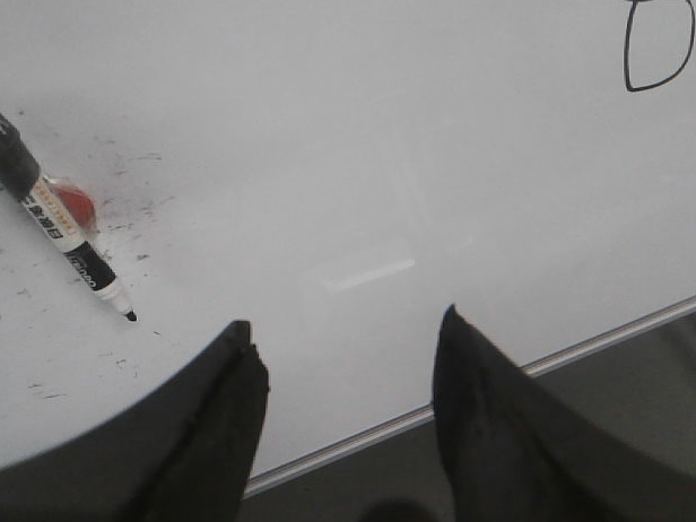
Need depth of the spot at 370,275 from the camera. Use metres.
0.392
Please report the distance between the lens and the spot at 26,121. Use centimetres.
28.5
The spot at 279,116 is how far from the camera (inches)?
12.6
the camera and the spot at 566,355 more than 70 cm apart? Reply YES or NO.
NO
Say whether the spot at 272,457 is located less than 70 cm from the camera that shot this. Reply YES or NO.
YES
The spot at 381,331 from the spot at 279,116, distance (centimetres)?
18.1
